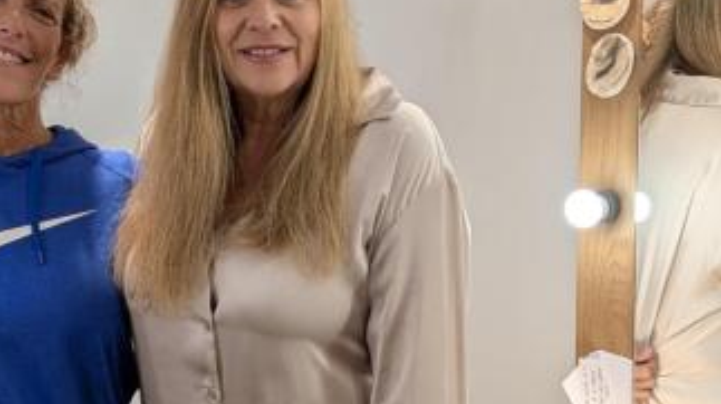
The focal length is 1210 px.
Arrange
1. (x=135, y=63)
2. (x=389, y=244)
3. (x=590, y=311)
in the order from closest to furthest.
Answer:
1. (x=389, y=244)
2. (x=590, y=311)
3. (x=135, y=63)

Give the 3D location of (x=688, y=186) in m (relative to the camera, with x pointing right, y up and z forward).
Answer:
(0.43, 0.02, 1.63)

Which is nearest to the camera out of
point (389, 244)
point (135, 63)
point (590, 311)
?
point (389, 244)

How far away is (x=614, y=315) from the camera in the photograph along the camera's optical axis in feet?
5.69

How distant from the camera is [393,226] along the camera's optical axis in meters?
1.30

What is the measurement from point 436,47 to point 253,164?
2.41 feet

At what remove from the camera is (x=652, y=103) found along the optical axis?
1.67 meters

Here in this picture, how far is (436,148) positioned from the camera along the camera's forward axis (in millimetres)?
1329

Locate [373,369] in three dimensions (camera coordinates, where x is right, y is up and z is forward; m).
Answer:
(0.01, -0.18, 1.32)

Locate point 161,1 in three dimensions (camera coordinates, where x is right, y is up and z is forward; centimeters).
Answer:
(-40, 41, 245)

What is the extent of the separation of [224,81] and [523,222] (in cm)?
69

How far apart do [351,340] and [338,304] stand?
5cm

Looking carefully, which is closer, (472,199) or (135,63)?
(472,199)

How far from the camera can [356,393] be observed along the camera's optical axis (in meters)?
1.34

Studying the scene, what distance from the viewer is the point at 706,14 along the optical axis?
62.5 inches

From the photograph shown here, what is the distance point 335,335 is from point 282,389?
0.08 meters

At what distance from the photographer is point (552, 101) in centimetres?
185

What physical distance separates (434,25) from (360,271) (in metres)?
0.83

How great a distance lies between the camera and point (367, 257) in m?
1.32

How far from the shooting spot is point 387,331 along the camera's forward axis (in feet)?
4.26

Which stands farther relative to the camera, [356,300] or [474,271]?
[474,271]

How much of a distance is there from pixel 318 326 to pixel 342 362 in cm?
6

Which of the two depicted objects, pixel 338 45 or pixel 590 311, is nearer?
pixel 338 45
